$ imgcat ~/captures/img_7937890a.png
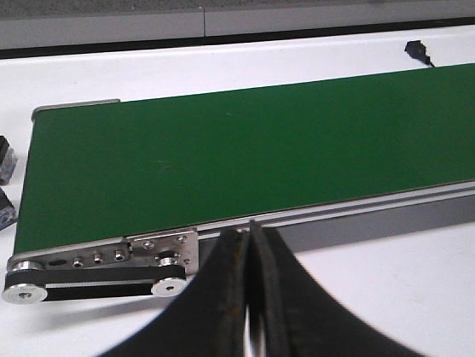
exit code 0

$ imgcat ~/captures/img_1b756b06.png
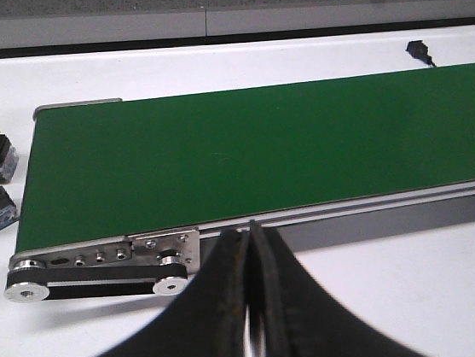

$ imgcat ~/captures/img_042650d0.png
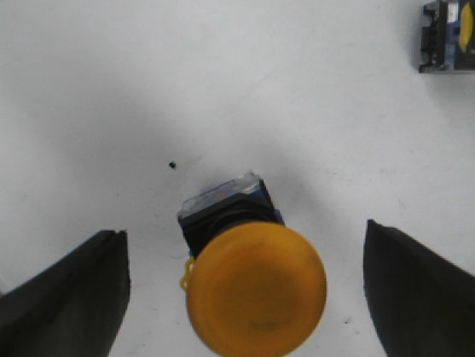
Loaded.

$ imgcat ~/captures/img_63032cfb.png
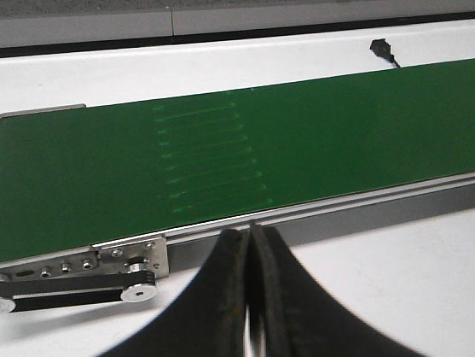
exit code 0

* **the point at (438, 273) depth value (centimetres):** 38.8
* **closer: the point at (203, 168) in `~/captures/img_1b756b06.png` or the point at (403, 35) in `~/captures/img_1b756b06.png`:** point at (203, 168) in `~/captures/img_1b756b06.png`
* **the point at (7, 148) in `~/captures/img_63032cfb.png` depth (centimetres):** 36.3
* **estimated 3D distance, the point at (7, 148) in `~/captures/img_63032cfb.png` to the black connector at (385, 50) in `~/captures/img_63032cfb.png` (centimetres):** 48.0
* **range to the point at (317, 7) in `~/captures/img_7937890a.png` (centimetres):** 56.4
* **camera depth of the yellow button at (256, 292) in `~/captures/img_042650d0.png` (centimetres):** 11.1
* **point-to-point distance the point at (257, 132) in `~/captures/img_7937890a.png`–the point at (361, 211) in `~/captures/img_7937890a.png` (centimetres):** 11.4
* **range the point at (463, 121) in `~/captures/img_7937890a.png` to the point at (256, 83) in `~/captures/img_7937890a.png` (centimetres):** 24.3
